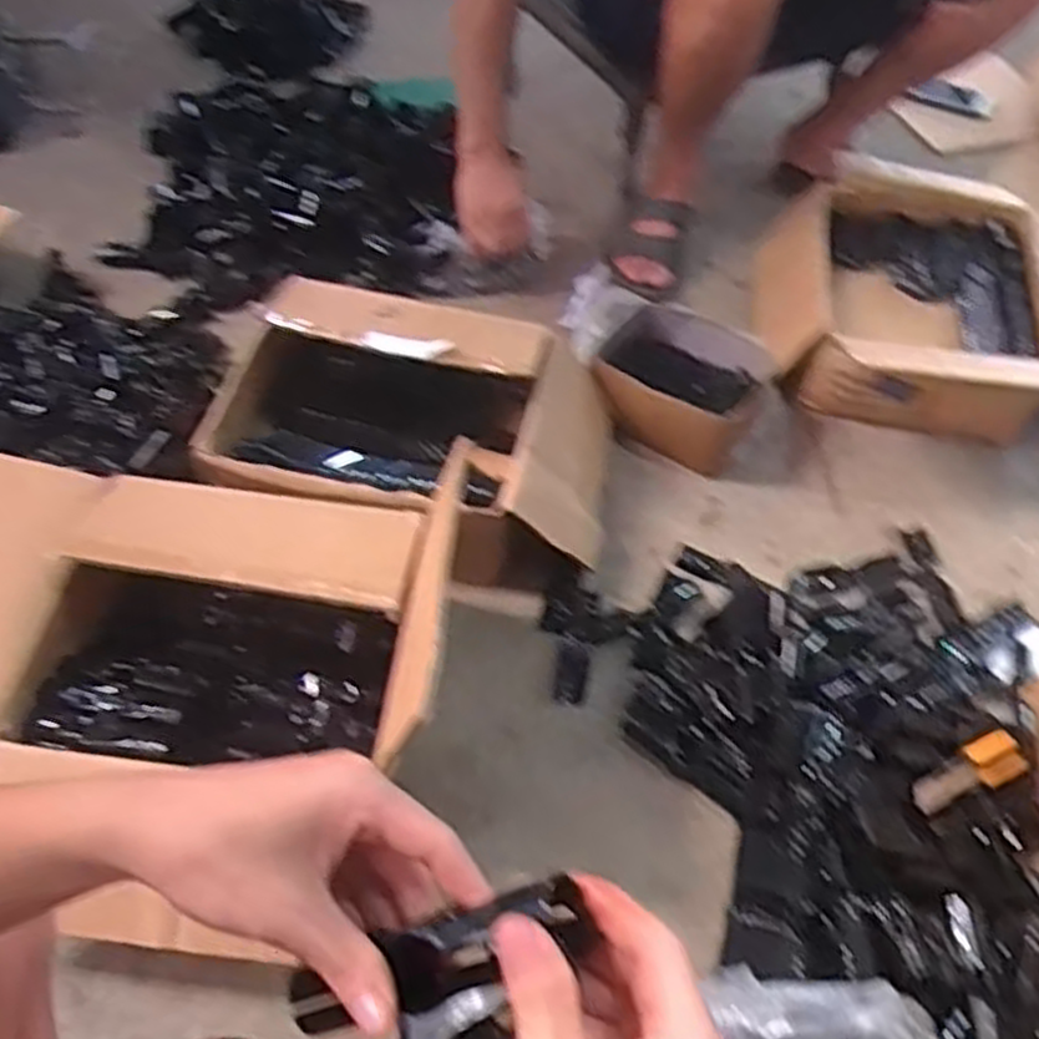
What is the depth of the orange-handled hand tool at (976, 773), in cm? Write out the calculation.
Opposite edges: (913, 801), (1021, 746)
Real span parallel to the image plane ≈ 11.0 cm
Apparent span = √((1021 - 913)² + (801 - 746)²) = 121 px
Focal length ≈ 980 px
Distance from the camera = focal length × real span / apparent span = 980 × 11.0 / 121 = 89.1 cm
